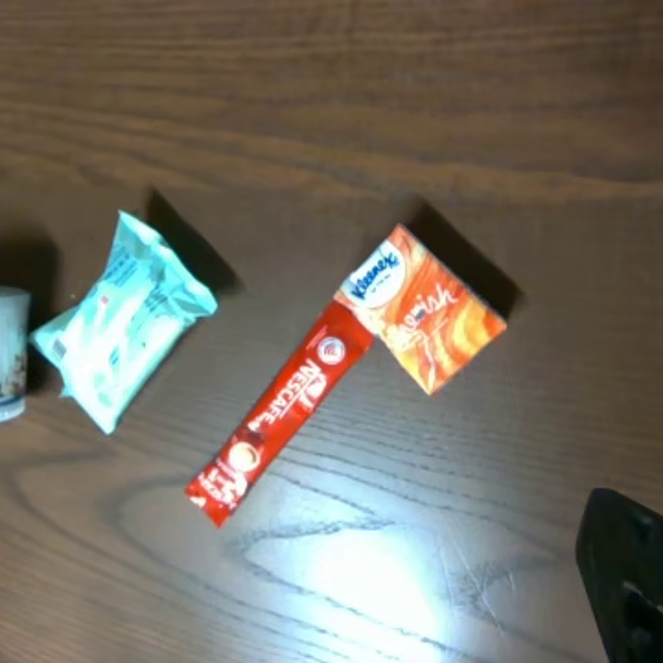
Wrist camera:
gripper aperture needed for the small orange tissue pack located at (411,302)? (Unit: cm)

4.7 centimeters

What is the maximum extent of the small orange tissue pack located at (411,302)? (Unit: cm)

6.9 centimeters

